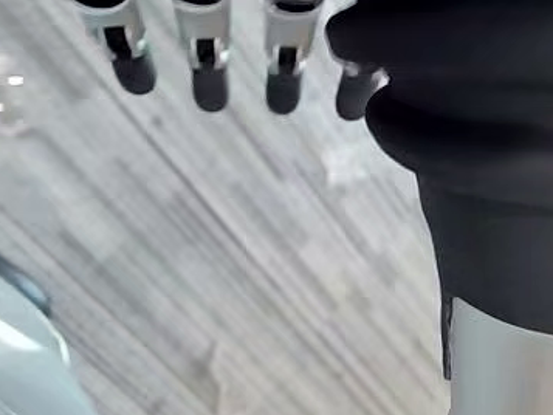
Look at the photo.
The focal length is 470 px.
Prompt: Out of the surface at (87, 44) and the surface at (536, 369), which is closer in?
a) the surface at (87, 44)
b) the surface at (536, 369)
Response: b) the surface at (536, 369)

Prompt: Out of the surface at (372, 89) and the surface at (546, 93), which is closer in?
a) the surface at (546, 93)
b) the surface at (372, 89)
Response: a) the surface at (546, 93)

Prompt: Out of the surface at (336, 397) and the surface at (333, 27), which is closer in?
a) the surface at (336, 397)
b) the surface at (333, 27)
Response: b) the surface at (333, 27)

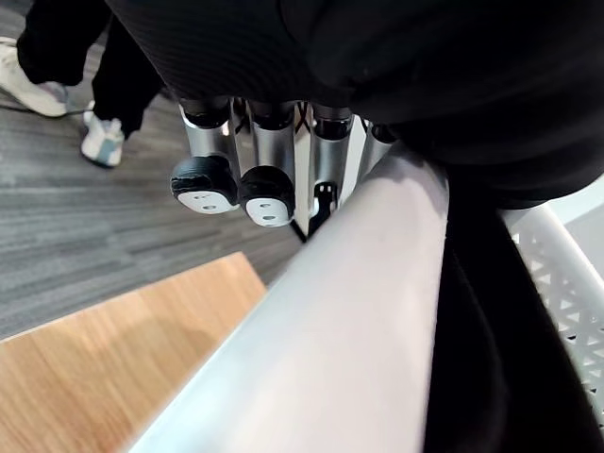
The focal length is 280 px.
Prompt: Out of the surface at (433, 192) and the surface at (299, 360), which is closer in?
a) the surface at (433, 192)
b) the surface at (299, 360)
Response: b) the surface at (299, 360)

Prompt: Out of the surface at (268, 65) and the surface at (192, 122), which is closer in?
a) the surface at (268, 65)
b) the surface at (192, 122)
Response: a) the surface at (268, 65)

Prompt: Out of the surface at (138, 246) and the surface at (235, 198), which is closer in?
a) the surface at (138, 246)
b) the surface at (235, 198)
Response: b) the surface at (235, 198)

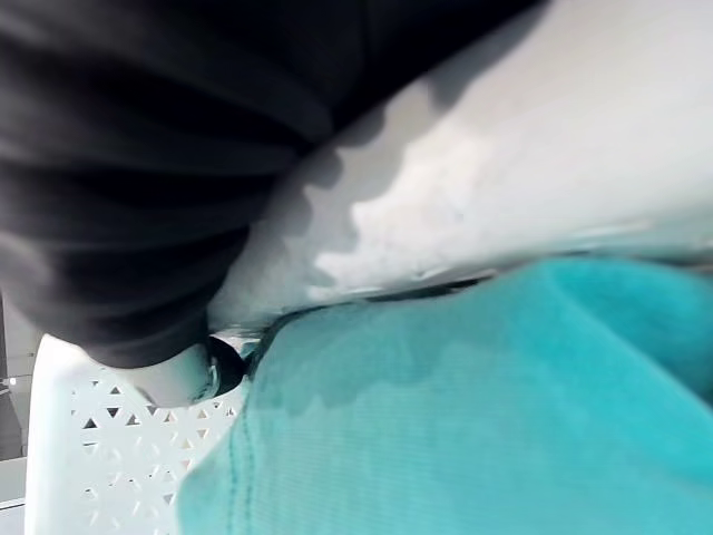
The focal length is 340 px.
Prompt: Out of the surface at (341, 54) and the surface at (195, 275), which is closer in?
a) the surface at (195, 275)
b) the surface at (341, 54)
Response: b) the surface at (341, 54)

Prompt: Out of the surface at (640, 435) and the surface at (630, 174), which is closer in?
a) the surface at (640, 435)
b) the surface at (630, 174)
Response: b) the surface at (630, 174)

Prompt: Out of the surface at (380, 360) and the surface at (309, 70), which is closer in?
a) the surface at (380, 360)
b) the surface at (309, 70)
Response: b) the surface at (309, 70)

